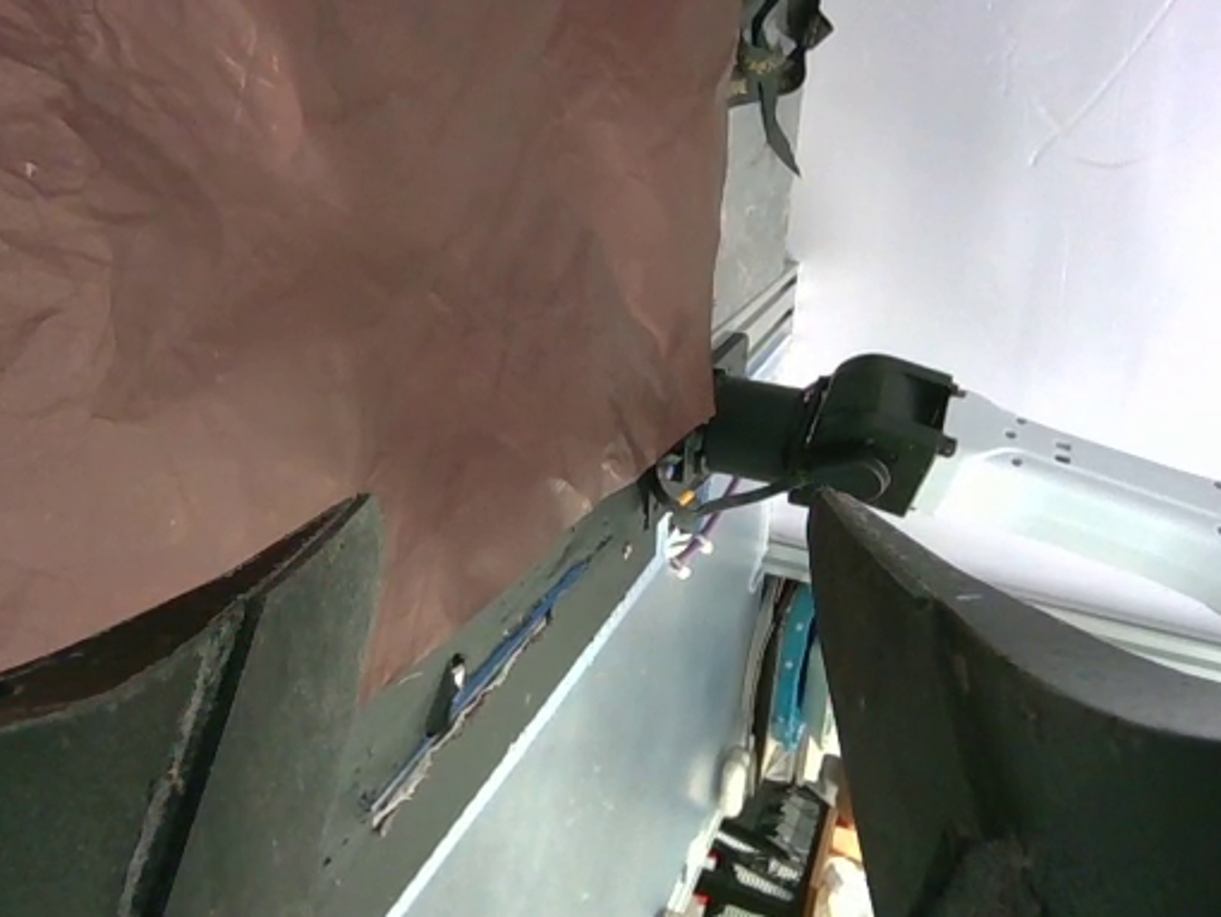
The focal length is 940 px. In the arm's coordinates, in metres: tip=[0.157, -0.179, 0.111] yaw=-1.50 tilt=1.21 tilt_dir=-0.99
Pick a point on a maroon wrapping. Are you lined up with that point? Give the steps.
Maroon wrapping: at (240, 209)
Going straight down, the gripper lands at: (116, 395)
Gap right in the picture ≈ 0.041 m
Gap up in the picture ≈ 0.029 m
Picture right, in the arm's axes = (cos(yaw), sin(yaw)) = (cos(-1.50), sin(-1.50)) = (0.071, -0.997)
Picture up, in the arm's axes = (-sin(yaw), cos(yaw)) = (0.997, 0.071)
Move = gap right × picture right + gap up × picture up = 0.041 × (0.071, -0.997) + 0.029 × (0.997, 0.071) = (0.032, -0.039) m
Target = tip + move = (0.157, -0.179) + (0.032, -0.039) = (0.189, -0.218) m
Length of the move = √(0.032² + (-0.039)²) = 0.050 m
Lined up (within 0.02 m)? 0.050 ≥ 0.02, so no
